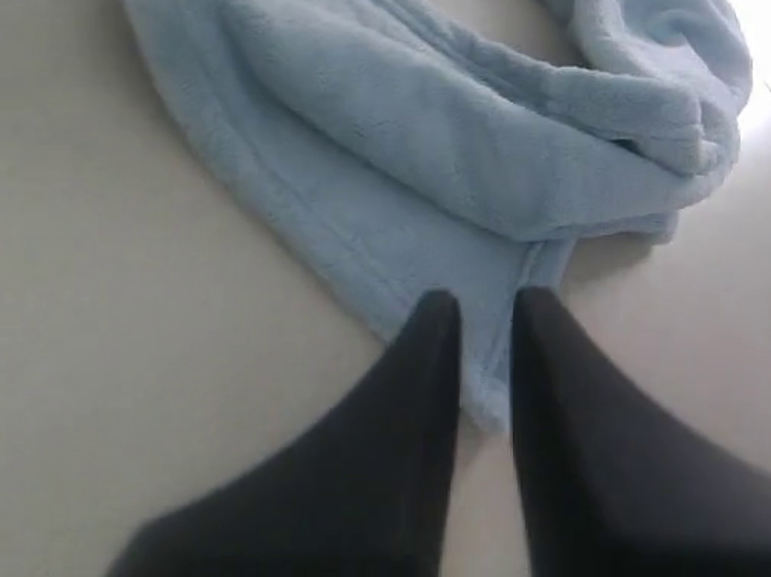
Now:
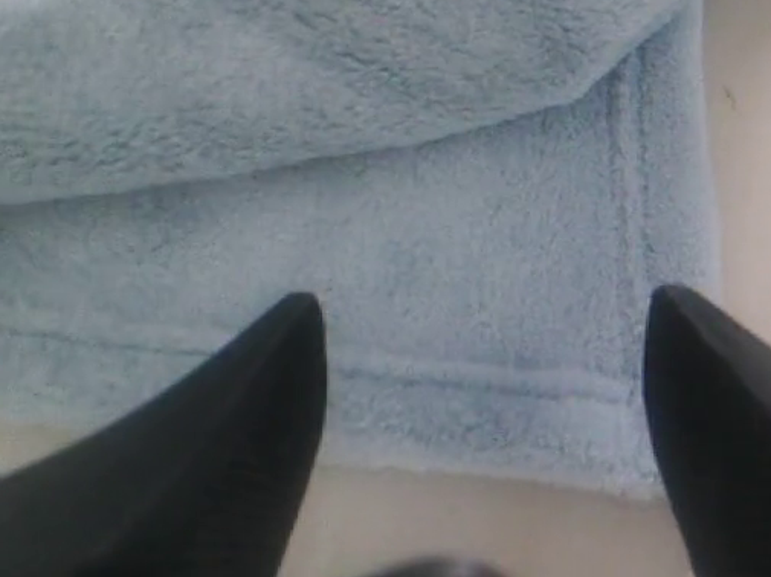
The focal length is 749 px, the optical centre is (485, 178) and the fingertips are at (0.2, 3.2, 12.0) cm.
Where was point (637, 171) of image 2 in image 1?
[522, 288]
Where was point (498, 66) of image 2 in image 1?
[509, 201]
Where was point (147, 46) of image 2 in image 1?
[402, 101]
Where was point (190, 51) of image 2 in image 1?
[419, 115]
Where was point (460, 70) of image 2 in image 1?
[499, 192]
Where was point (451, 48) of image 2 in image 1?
[504, 180]
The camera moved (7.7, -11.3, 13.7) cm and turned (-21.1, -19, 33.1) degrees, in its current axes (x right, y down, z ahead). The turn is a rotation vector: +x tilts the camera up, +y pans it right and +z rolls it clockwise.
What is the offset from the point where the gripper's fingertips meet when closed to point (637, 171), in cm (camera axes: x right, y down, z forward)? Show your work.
Same point in image 1: (522, 288)
Lens distortion: small
With the camera's turn undone = (522, 288) rotated by (21.1, 19, -33.1) degrees = (755, -100)
Shift in y = -100 - 171 = -271 px
Pixels from centre = -100 - 178 = -278 px
Depth = (focal length * move down - pixels from centre * move ahead) / shift = (749 * (-11.3) - (-278) * 13.7) / (-271) = (-8463.7 - (-3808.6)) / (-271) = -4655.1 / (-271) = 17.2 cm
Right of the camera = (x - centre x) * depth / focal length = (637 - 485) * 17.2 / 749 = 3.5 cm
Down from the camera = (y - centre y) * depth / focal length = (171 - 178) * 17.2 / 749 = -0.2 cm
From the fingertips = (right, down, depth) - fingertips = (3.5, -0.2, 17.2) - (0.2, 3.2, 12.0) = (3.3, -3.4, 5.2) cm
Between the fingers? no
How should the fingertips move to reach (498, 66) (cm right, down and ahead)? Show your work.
Same point in image 1: (509, 201)
Lens distortion: small
With the camera's turn undone = (509, 201) rotated by (21.1, 19, -33.1) degrees = (692, -177)
Shift in y = -177 - 66 = -243 px
Pixels from centre = -177 - 178 = -355 px
Depth = (focal length * move down - pixels from centre * move ahead) / shift = (749 * (-11.3) - (-355) * 13.7) / (-243) = (-8463.7 - (-4863.5)) / (-243) = -3600.2 / (-243) = 14.8 cm
Right of the camera = (x - centre x) * depth / focal length = (498 - 485) * 14.8 / 749 = 0.3 cm
Down from the camera = (y - centre y) * depth / focal length = (66 - 178) * 14.8 / 749 = -2.2 cm
From the fingertips = (right, down, depth) - fingertips = (0.3, -2.2, 14.8) - (0.2, 3.2, 12.0) = (0.1, -5.4, 2.8) cm
Between the fingers? no
